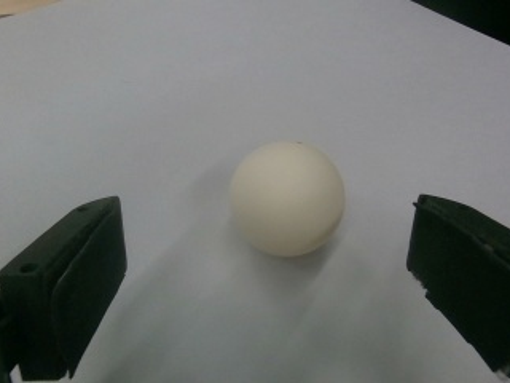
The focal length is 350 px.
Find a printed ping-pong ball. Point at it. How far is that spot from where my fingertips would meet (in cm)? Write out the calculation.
Where the fingertips would meet: pixel (264, 211), depth ≈ 11.2 cm
Printed ping-pong ball: pixel (287, 190), depth ≈ 10.3 cm
Ahead = object depth - fingertip depth = 10.3 - 11.2 = -0.9 cm
Right of the fingertips ≈ 0.6 cm
Down from the fingertips ≈ -0.7 cm
Straight-line distance = √(ahead² + right² + down²) = √((-0.9)² + 0.6² + (-0.7)²) = 1.3 cm
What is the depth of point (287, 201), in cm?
10.3
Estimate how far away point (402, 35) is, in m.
0.24
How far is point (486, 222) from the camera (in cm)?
6.7
